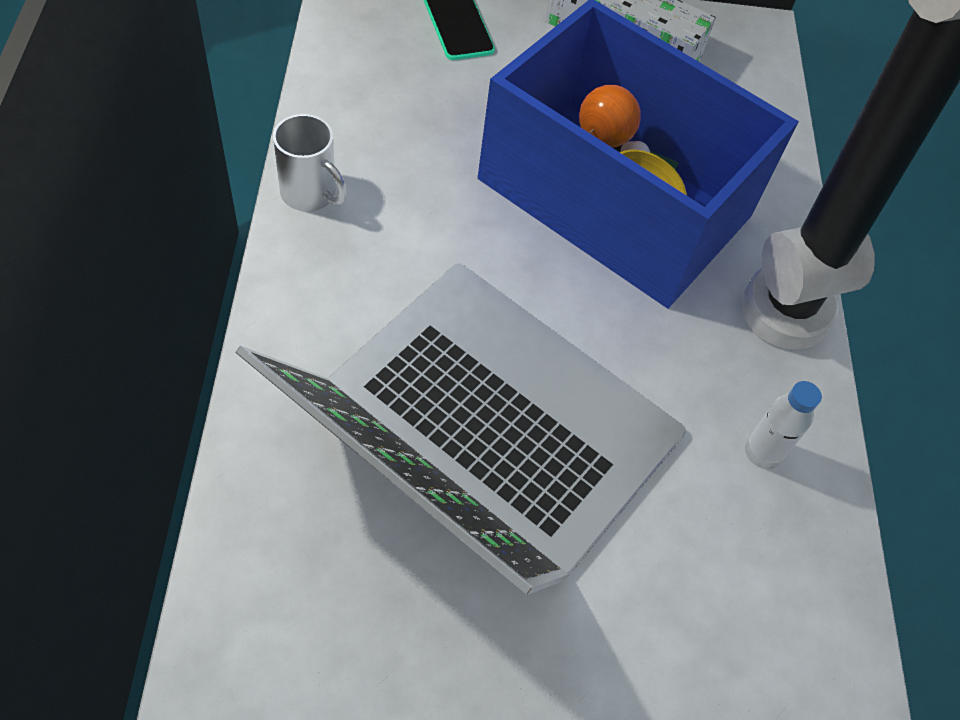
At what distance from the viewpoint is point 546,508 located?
1035 mm

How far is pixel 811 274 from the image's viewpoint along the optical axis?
3.534 feet

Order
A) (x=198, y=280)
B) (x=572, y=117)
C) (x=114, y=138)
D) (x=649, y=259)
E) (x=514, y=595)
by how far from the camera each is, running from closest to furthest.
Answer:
1. (x=514, y=595)
2. (x=649, y=259)
3. (x=114, y=138)
4. (x=572, y=117)
5. (x=198, y=280)

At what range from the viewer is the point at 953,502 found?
74.46 inches

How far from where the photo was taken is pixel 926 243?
2.230m

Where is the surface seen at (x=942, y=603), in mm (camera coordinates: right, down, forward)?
(832, 438, 1782)

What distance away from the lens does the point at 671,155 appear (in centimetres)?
129.7

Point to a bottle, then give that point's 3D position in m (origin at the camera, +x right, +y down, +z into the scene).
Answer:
(783, 425), at (0.313, 0.067, 1.021)

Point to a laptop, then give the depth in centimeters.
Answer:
[490,426], 108.0 centimeters

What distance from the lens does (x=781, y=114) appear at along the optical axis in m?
1.149

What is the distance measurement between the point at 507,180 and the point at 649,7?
1.178 feet

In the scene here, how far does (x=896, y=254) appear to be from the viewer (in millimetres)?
2205

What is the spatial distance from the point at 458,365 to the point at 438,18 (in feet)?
1.920

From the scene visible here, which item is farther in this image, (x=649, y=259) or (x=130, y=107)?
(x=130, y=107)

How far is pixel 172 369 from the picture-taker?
165.0 cm

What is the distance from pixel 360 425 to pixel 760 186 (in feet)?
1.934

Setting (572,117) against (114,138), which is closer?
(114,138)

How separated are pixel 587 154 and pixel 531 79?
0.499ft

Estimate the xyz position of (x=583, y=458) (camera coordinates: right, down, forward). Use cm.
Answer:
(11.2, 10.6, 107.0)
